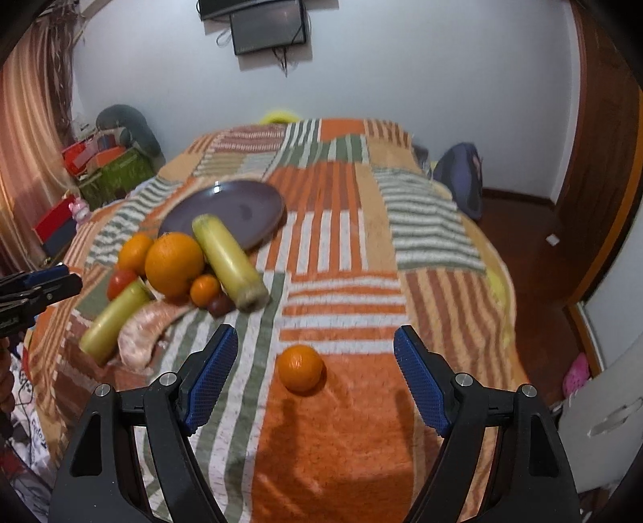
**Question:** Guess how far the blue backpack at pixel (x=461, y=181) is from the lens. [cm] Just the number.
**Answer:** 111.8

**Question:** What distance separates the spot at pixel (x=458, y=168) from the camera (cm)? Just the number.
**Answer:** 111.4

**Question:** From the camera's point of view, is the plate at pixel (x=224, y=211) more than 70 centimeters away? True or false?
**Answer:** false

